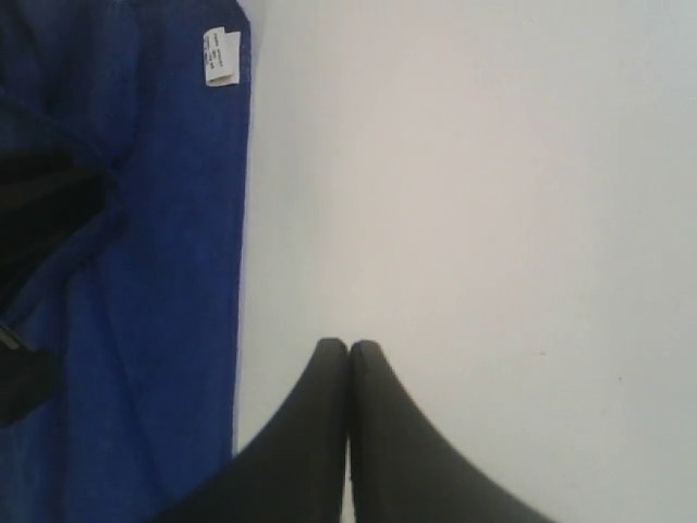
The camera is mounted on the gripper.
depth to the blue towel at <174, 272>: 0.260 metres
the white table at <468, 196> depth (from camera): 0.226 metres
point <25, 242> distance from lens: 0.221 metres
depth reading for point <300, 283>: 0.243 metres
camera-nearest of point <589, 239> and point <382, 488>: Point <382, 488>
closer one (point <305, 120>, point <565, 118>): Point <565, 118>
